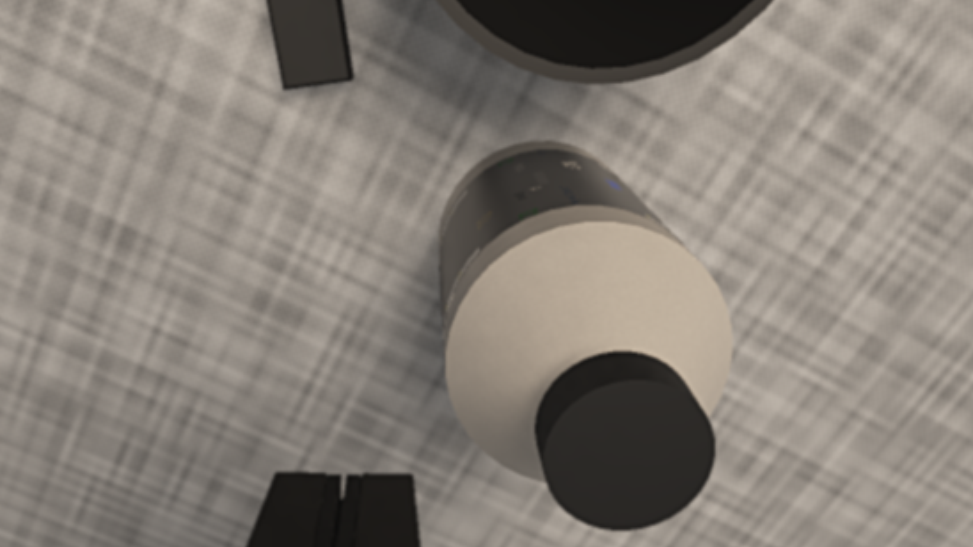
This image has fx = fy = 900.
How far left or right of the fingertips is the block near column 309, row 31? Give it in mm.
left: 19 mm
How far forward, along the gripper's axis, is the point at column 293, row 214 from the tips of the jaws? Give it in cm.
16.2 cm
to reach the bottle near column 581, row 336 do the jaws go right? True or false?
true
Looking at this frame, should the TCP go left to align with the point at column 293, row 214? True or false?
true
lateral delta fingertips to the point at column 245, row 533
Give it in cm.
left: 5.3 cm
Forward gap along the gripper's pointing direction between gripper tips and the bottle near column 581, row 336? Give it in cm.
4.3 cm
